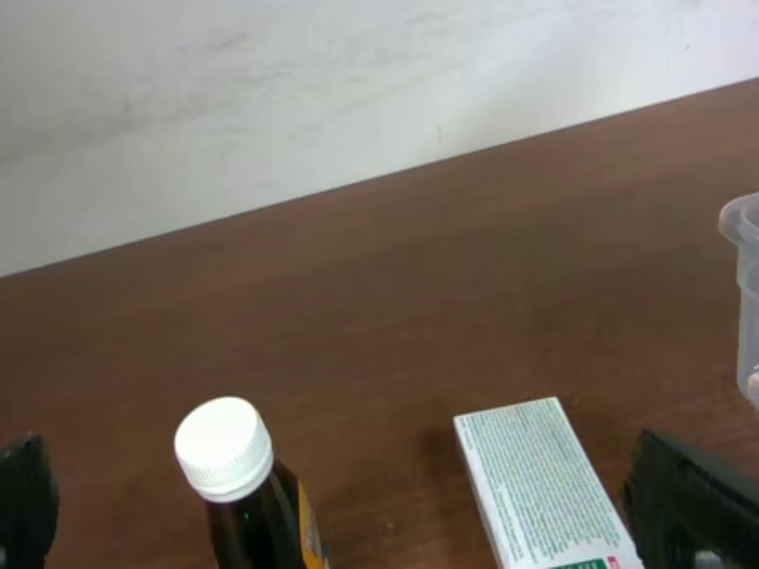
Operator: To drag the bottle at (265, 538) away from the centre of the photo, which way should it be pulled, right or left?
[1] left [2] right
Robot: 1
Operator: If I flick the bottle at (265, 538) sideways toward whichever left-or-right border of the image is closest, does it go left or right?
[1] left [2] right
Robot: 1
